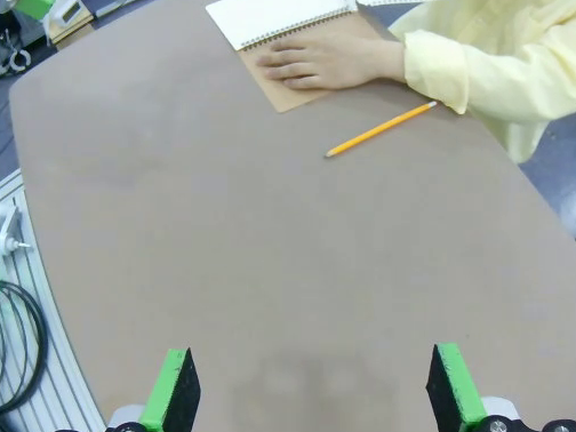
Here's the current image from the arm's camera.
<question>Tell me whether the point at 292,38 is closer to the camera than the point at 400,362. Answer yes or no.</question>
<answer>no</answer>
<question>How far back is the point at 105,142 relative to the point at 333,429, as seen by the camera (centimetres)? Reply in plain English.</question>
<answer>Just about 15.9 centimetres.</answer>
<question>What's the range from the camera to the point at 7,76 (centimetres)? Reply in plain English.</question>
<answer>Maybe 188.3 centimetres.</answer>
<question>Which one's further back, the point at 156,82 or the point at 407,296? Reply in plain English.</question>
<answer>I think the point at 156,82.</answer>
